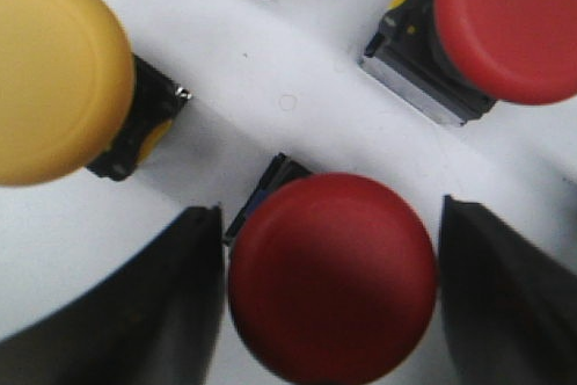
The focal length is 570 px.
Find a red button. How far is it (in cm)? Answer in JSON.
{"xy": [331, 278], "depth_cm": 10.1}
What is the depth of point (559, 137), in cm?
18.8
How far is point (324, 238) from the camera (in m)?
0.101
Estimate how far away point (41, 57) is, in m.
0.096
